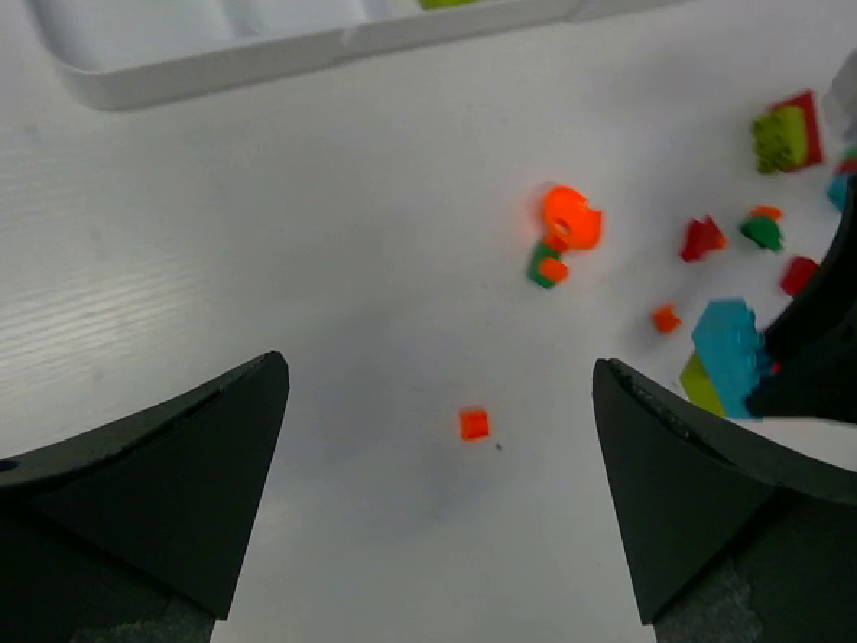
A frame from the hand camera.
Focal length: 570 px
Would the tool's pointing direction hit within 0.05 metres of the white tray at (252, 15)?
nope
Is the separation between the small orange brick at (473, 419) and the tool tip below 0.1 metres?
nope
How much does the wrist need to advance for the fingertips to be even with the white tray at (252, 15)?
The axial distance from the jaws to the white tray at (252, 15) is 0.236 metres.
